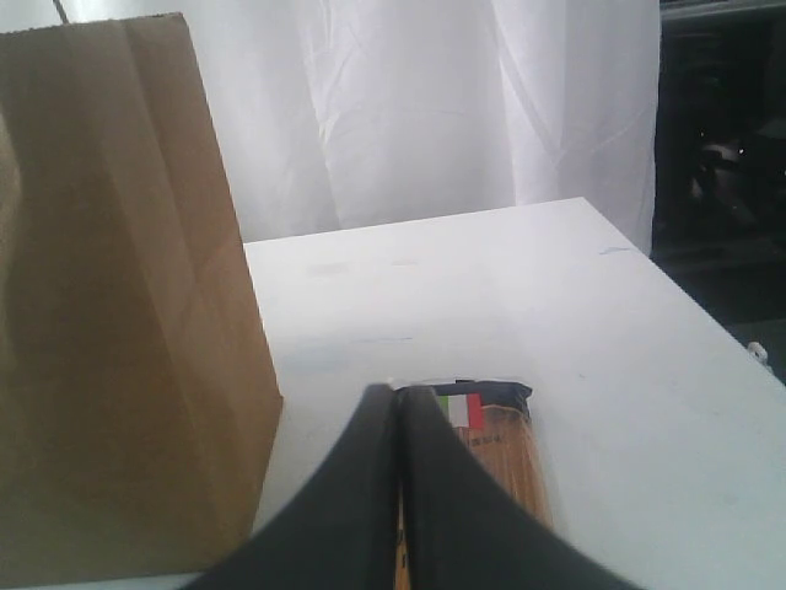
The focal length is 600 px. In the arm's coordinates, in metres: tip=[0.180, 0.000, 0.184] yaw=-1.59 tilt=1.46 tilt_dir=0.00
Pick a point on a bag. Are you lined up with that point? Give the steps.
Bag: at (140, 400)
Going straight down, the gripper lands: below the image
Gap right in the image ≈ -0.118 m
Gap up in the image ≈ 0.119 m
Image right, in the arm's axes = (cos(yaw), sin(yaw)) = (cos(-1.59), sin(-1.59)) = (-0.019, -1.000)
Image up, in the arm's axes = (-sin(yaw), cos(yaw)) = (1.000, -0.019)
Move = gap right * image right + gap up * image up = -0.118 * (-0.019, -1.000) + 0.119 * (1.000, -0.019) = (0.121, 0.116) m
New position = tip + move = (0.180, 0.000) + (0.121, 0.116) = (0.301, 0.116) m
Length of the move = sqrt(0.121^2 + 0.116^2) = 0.168 m
Lined up (within 0.02 m)? 0.168 >= 0.02, so no
